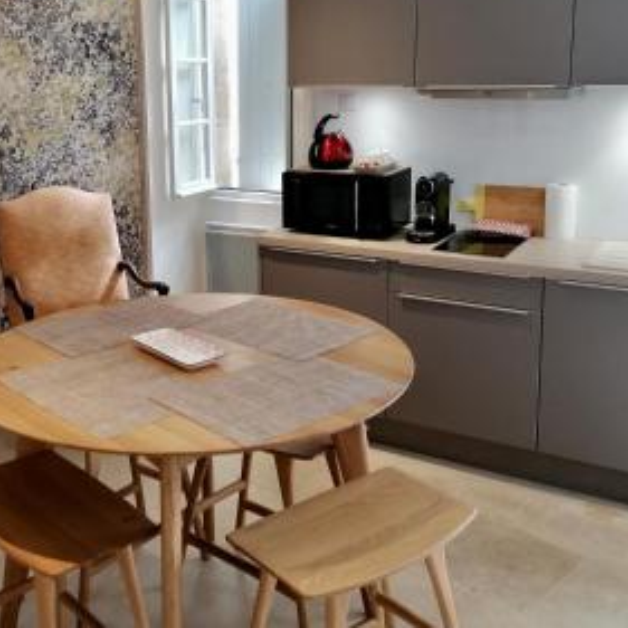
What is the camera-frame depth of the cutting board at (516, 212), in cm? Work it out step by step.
Edges: (477, 210), (545, 210)
Physical size parallel to the image plane ≈ 28.8 cm
Size in the image = 545 - 477 = 68 px
Focal length ≈ 810 px
Depth = focal length · physical size / size in the image = 810 · 28.8 / 68 = 343.1 cm
